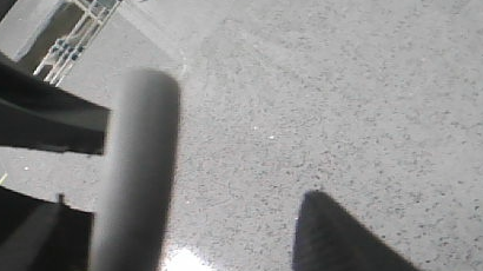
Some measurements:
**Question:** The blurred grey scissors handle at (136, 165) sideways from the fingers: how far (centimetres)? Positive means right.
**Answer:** -0.8

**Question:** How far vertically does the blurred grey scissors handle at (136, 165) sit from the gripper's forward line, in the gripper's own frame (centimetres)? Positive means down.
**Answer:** -3.2

